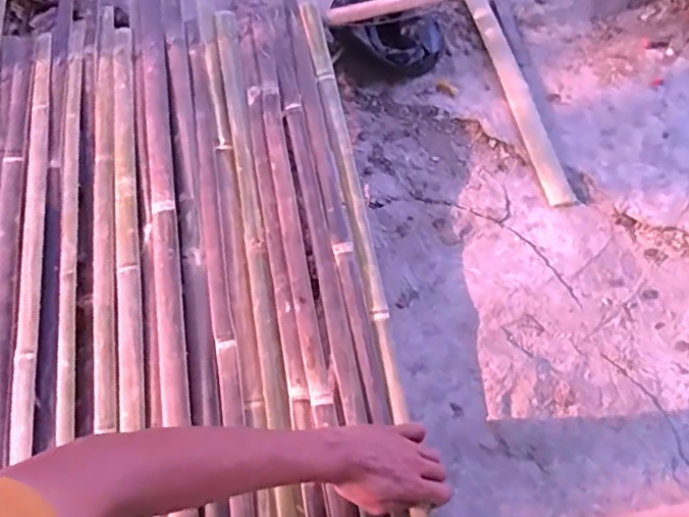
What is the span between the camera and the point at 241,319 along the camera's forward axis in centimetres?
73.2

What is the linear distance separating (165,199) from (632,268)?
26.79 inches

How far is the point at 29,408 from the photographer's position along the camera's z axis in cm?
67.2

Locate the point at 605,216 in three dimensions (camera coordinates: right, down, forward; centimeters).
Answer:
(38.9, -6.3, 89.7)

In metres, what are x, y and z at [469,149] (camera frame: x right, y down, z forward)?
(0.197, -0.176, 0.945)

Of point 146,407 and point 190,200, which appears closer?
point 146,407

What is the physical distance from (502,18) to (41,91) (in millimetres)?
809

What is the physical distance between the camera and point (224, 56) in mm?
915

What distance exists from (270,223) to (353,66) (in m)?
0.38

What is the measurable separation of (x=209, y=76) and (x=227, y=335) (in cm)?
43.5

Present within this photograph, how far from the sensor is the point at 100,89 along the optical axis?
87.8 centimetres

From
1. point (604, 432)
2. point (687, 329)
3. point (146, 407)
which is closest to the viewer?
point (146, 407)

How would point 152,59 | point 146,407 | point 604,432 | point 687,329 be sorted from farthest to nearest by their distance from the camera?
point 152,59
point 687,329
point 604,432
point 146,407

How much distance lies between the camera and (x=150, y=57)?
2.992ft

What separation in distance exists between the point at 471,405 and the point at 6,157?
0.76 meters

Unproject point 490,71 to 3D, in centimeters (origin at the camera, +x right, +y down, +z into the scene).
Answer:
(24.8, -32.3, 101.7)

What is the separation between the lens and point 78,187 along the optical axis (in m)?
0.81

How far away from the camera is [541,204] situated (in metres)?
0.90

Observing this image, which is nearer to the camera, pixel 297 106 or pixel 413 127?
pixel 297 106

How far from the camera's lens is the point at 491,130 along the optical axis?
0.96 meters

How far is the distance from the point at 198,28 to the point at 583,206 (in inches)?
26.85

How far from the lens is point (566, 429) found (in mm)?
743

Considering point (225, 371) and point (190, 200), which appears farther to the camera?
point (190, 200)
